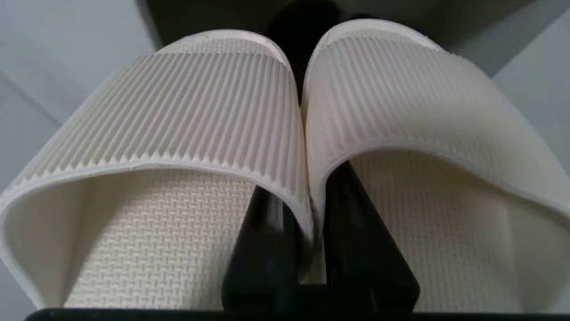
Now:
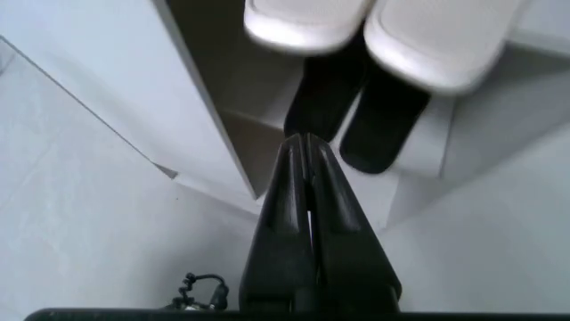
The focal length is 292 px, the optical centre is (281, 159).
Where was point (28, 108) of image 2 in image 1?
out of view
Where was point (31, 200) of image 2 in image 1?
out of view
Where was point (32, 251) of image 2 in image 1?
out of view
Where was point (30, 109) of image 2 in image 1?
out of view
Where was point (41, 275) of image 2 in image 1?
out of view
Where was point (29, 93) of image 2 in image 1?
out of view
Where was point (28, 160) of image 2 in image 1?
out of view
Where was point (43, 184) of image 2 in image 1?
out of view
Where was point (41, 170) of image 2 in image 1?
out of view
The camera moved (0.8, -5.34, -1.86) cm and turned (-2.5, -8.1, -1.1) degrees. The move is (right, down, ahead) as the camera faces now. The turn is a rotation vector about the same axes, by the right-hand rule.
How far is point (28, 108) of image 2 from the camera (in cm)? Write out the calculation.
Same point in image 1: out of view, so can't triangulate
Depth ≈ 99.4 cm
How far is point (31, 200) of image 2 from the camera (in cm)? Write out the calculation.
Same point in image 1: out of view, so can't triangulate
Depth ≈ 83.8 cm
